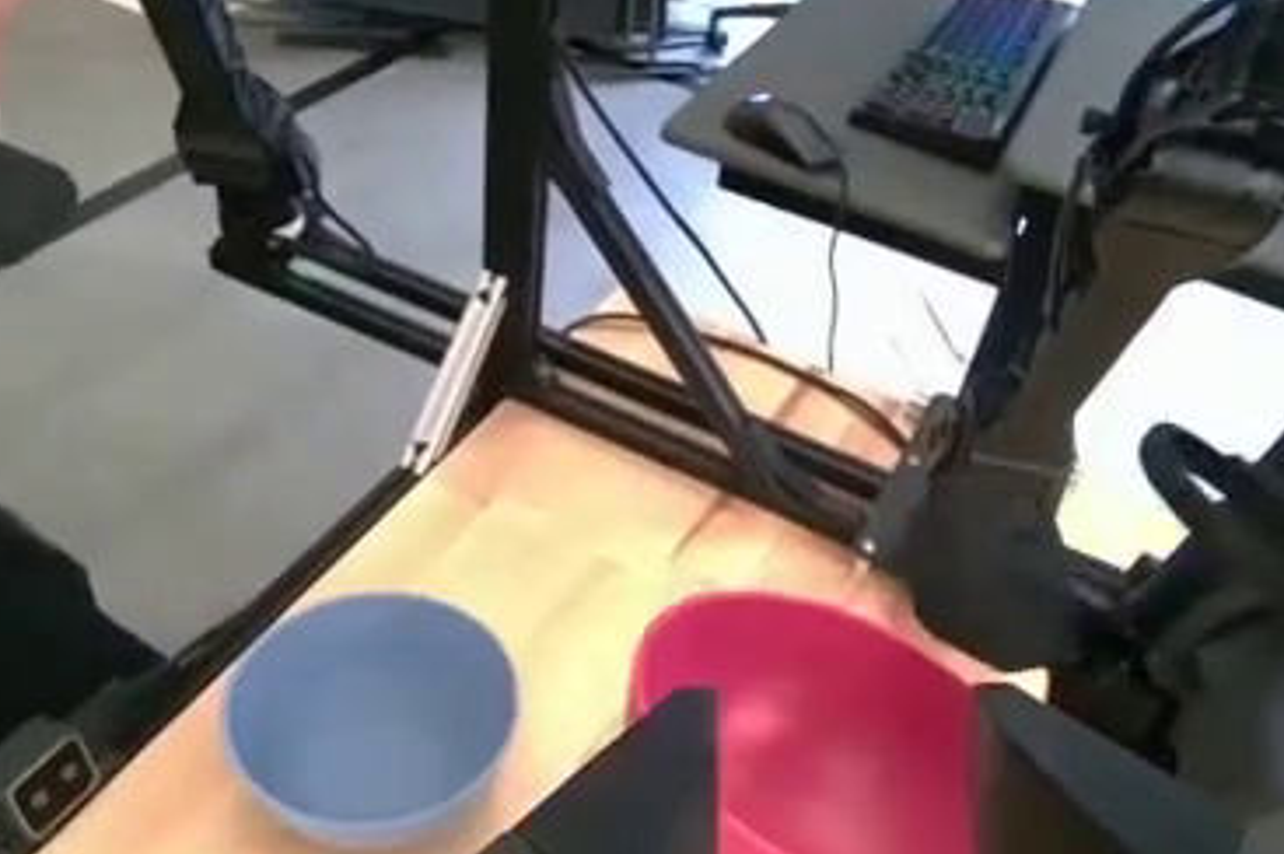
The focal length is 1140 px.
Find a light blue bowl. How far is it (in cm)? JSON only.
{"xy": [372, 691], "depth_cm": 66.3}
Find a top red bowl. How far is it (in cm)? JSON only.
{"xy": [848, 712], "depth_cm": 41.9}
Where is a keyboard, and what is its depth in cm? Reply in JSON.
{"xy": [949, 99], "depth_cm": 119.9}
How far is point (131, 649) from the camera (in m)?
1.012
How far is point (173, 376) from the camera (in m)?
2.032
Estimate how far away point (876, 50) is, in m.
1.296
